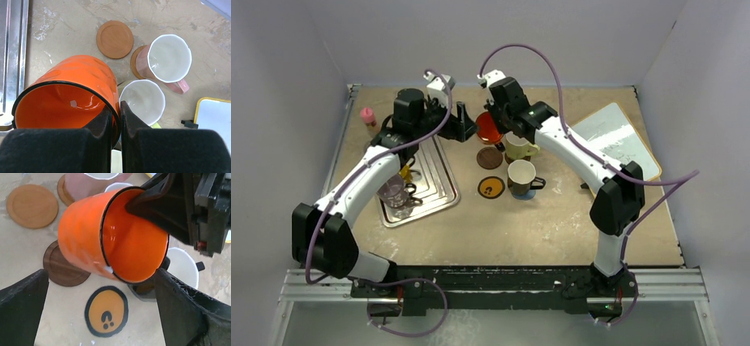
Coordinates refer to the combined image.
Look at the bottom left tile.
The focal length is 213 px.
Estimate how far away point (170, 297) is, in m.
0.109
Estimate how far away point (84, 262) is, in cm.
19.6
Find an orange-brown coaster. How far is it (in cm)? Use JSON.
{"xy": [32, 205], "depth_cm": 39.0}
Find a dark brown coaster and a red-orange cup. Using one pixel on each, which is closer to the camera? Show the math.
Dark brown coaster: at (63, 266), depth ≈ 37.6 cm
Red-orange cup: at (99, 236), depth ≈ 16.4 cm
Comparison: 16.4 < 37.6
Closer to the camera: red-orange cup
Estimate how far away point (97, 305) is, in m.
0.380
